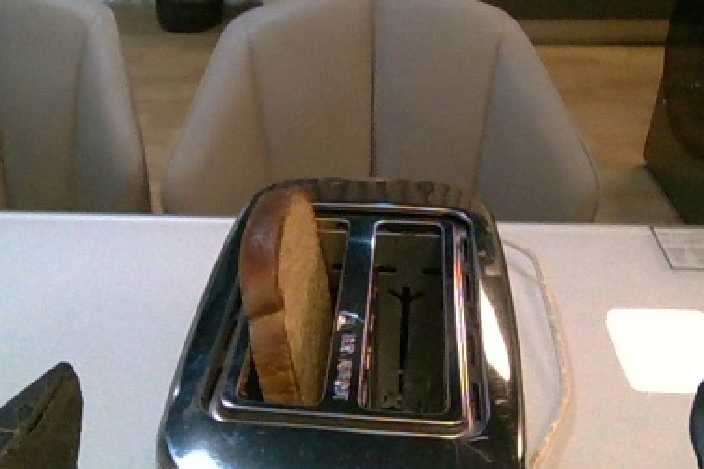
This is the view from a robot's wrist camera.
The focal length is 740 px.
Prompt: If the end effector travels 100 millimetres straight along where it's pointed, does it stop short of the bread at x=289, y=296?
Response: yes

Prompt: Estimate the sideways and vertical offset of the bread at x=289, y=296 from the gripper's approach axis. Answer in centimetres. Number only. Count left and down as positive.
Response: 2.5, 12.9

